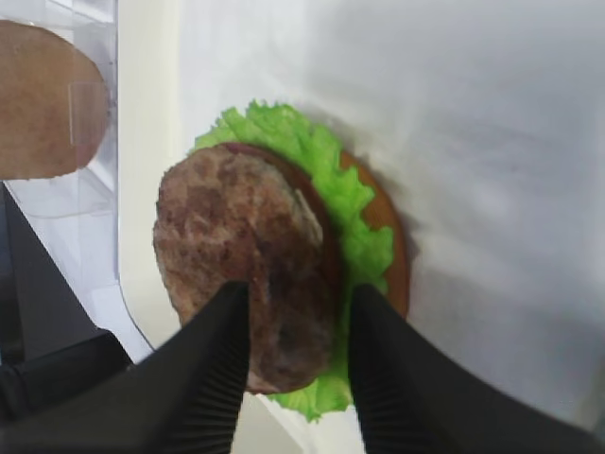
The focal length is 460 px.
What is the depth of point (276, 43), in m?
0.174
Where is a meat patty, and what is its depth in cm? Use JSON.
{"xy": [240, 219], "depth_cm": 13.8}
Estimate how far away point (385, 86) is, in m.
0.141
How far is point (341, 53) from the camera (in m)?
0.152
